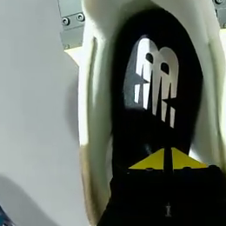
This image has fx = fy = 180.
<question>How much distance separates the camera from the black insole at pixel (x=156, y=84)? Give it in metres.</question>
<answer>It's roughly 0.120 m from the lens.</answer>
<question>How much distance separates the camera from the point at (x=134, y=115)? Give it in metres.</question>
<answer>It's roughly 0.129 m from the lens.</answer>
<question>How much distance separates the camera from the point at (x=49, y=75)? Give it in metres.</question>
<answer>It's roughly 0.190 m from the lens.</answer>
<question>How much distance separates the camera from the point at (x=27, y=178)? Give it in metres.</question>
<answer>It's roughly 0.245 m from the lens.</answer>
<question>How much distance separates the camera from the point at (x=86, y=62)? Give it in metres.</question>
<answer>It's roughly 0.083 m from the lens.</answer>
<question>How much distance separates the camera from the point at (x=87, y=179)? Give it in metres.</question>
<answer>It's roughly 0.094 m from the lens.</answer>
